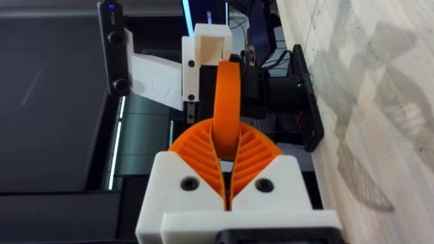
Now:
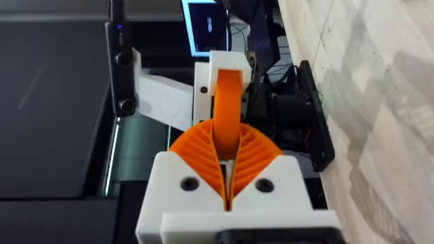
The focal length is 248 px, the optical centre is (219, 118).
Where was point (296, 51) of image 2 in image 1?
[289, 36]
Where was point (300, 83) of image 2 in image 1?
[292, 66]
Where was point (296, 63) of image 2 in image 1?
[289, 48]
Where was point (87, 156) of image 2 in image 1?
[90, 151]
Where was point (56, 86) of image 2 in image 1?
[58, 82]
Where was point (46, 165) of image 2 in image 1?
[49, 160]
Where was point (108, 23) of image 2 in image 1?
[100, 3]
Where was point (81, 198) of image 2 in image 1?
[83, 193]
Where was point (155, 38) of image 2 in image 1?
[156, 34]
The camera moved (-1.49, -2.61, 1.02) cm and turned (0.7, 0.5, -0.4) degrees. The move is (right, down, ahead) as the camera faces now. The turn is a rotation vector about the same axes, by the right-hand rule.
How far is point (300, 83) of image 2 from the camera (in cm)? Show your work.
Match in image 1: (292, 66)
Lens distortion: small
Corrected for the turn = (292, 66) rotated by (-0.7, -0.5, 0.4) degrees = (290, 70)
Shift in y = 70 - 83 = -13 px
Pixels from centre = 70 - 118 = -48 px
Depth = (focal length * move down - pixels from centre * move ahead) / shift = (248 * (-2.61) - (-48) * 1.02) / (-13) = (-647.28 - (-48.96)) / (-13) = -598.32 / (-13) = 46.0 cm
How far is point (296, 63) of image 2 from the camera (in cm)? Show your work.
Match in image 1: (289, 48)
Lens distortion: small
Corrected for the turn = (289, 48) rotated by (-0.7, -0.5, 0.4) degrees = (287, 52)
Shift in y = 52 - 63 = -11 px
Pixels from centre = 52 - 118 = -66 px
Depth = (focal length * move down - pixels from centre * move ahead) / shift = (248 * (-2.61) - (-66) * 1.02) / (-11) = (-647.28 - (-67.32)) / (-11) = -579.96 / (-11) = 52.7 cm
